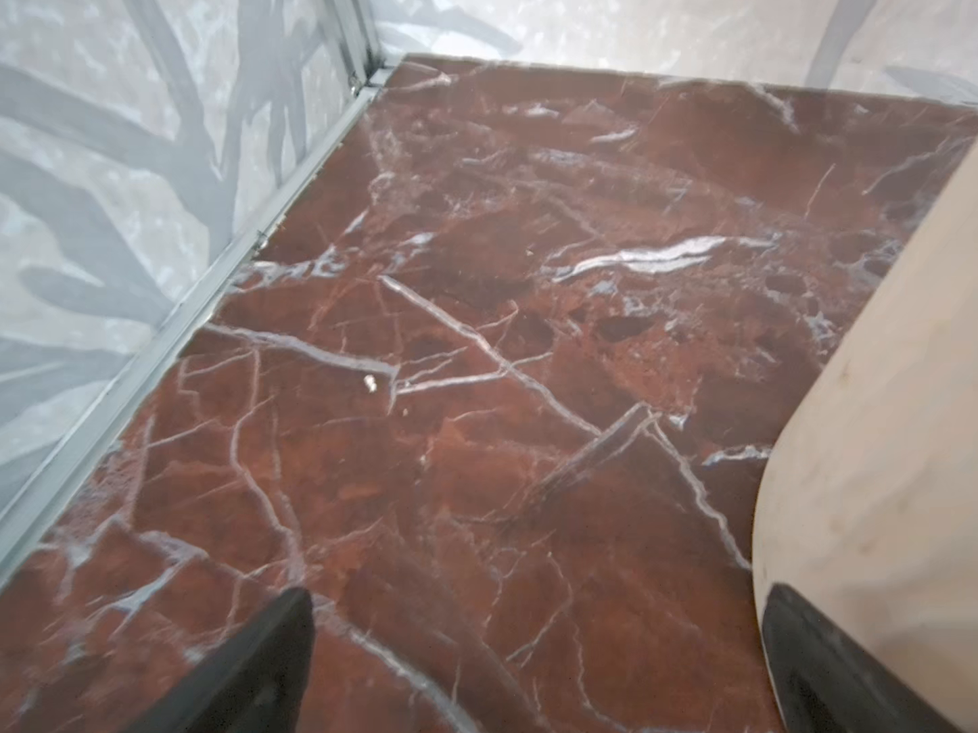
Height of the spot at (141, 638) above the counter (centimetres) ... 0.0
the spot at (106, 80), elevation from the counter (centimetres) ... 6.0
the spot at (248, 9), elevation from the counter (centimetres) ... 4.9
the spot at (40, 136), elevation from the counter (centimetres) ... 5.7
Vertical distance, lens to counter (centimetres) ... 17.6
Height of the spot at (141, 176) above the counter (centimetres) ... 1.7
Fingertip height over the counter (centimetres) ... 6.9
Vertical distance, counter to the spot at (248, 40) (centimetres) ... 3.6
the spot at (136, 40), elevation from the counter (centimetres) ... 6.6
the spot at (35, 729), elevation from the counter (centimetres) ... 0.0
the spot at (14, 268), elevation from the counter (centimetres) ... 2.4
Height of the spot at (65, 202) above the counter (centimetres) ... 3.1
